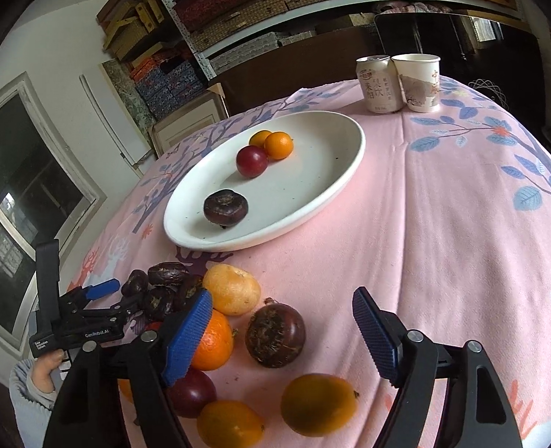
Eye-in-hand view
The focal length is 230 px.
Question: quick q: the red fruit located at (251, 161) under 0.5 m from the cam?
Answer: yes

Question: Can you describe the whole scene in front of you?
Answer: A table covered with a pink cloth with a blue leafy pattern holds a white oval bowl with a few fruits in it, and more orange, yellow, dark red and brown fruits lie in the foreground. Two light-coloured cups stand together at the far side of the table, and a window is on the left. Black gripper fingers reach in from the bottom edge, and a hand is holding a small black device at the left.

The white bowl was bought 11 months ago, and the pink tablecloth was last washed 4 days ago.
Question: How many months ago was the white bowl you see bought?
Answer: The white bowl was bought 11 months ago.

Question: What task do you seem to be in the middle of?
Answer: I seem to be moving pieces of fruit between the table and the white bowl.

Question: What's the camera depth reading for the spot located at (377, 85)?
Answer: 0.261 m

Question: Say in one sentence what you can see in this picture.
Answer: A white oval bowl with a few fruits in it sits on a pink floral tablecloth, with more orange, yellow and dark fruits in front of it near the black gripper fingers.

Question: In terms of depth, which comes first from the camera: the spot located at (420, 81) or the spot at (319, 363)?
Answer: the spot at (319, 363)

